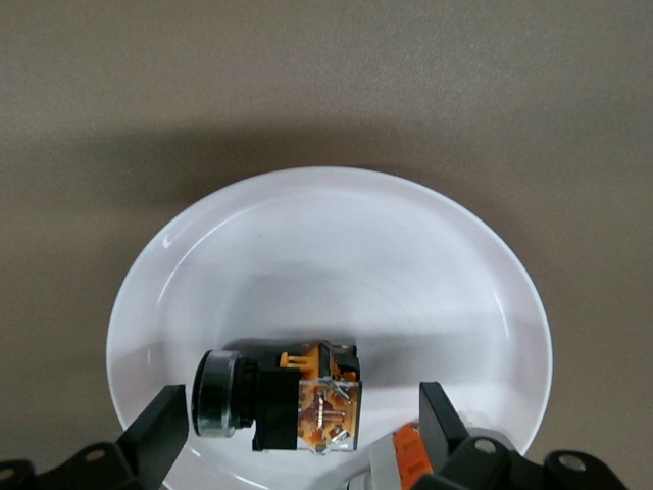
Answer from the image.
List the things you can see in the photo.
A white plate, a black part with a clear and orange housing, a partly hidden orange and white object, and black gripper fingers on a brownish surface.
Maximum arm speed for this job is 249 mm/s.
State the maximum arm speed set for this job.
249 mm/s
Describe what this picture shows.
A robot gripper's two black fingers reach over a round white dish holding a black component with a clear and orange housing, with a partly hidden orange and white object near the right finger.
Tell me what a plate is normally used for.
Serving or holding food.
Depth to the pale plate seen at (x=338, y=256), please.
~0.165 metres
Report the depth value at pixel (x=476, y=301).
~0.169 metres
